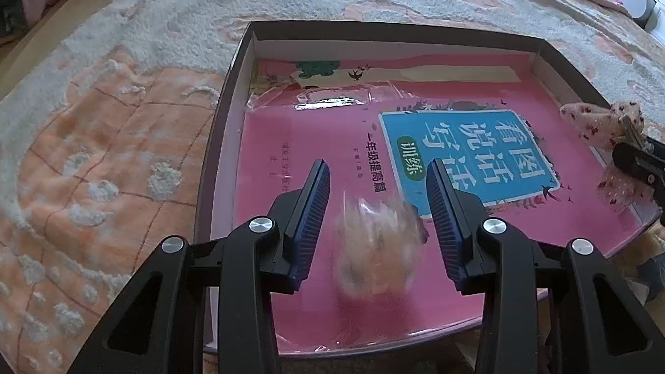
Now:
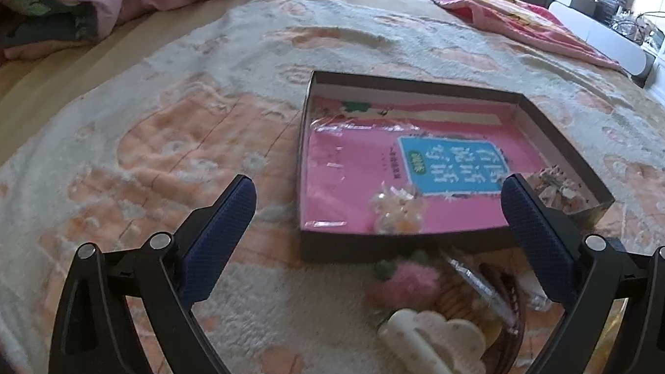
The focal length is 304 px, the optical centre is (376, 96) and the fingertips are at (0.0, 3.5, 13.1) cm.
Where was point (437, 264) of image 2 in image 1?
out of view
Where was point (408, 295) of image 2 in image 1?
out of view
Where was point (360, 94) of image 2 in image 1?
[323, 49]
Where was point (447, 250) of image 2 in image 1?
[468, 343]
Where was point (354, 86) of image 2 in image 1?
[314, 38]
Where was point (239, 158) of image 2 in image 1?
[144, 174]
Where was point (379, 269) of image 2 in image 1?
out of view
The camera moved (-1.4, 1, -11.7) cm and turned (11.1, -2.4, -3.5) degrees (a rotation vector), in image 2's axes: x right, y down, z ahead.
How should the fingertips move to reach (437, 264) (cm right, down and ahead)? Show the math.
Same point in image 1: out of view, so can't triangulate
Depth by eye: about 17.0 cm
Right of the camera: about 3.9 cm
Down from the camera: about 10.8 cm
From the fingertips = (right, down, depth) - fingertips = (3.9, 10.8, 17.0) - (0.0, 3.5, 13.1) = (3.9, 7.3, 3.9) cm
Would the fingertips close on that exact spot? no
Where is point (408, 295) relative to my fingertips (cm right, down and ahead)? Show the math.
Same point in image 1: out of view, so can't triangulate
Depth by eye: about 14.6 cm
Right of the camera: about 1.9 cm
Down from the camera: about 11.4 cm
From the fingertips = (right, down, depth) - fingertips = (1.9, 11.4, 14.6) - (0.0, 3.5, 13.1) = (1.9, 7.9, 1.5) cm
Would the fingertips close on that exact spot? no
